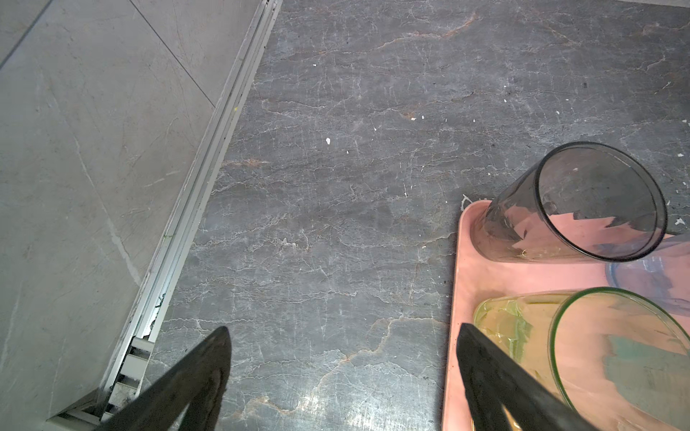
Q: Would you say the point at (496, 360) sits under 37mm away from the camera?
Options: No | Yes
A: No
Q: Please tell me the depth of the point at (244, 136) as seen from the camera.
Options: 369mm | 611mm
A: 369mm
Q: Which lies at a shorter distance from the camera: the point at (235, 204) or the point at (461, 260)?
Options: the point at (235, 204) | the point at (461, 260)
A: the point at (461, 260)
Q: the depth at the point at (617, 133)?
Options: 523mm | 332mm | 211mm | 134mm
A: 332mm
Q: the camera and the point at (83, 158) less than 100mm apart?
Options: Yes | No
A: No
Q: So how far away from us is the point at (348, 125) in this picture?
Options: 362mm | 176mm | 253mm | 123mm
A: 362mm
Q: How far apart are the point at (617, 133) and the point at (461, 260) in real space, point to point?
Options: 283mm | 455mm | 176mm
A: 283mm
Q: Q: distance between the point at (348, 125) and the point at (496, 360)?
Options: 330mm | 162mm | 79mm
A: 330mm
